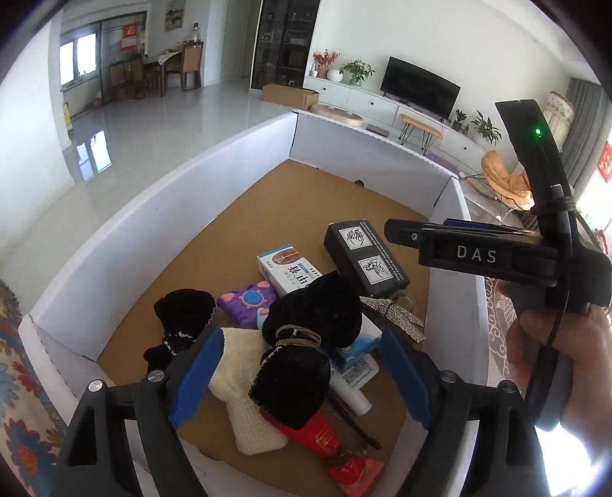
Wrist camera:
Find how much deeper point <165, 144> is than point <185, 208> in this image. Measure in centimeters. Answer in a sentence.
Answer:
The camera's distance to point <165, 144> is greater than its distance to point <185, 208> by 127.1cm.
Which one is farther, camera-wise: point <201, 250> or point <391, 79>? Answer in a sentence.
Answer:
Depth comparison of point <201, 250> and point <391, 79>: the farther is point <391, 79>.
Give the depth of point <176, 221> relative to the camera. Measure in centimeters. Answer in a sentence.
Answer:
Relative to the camera, point <176, 221> sits at a depth of 22.8cm.
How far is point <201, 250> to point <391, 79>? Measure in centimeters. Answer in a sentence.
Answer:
Between point <201, 250> and point <391, 79>, the distance is 296.6cm.
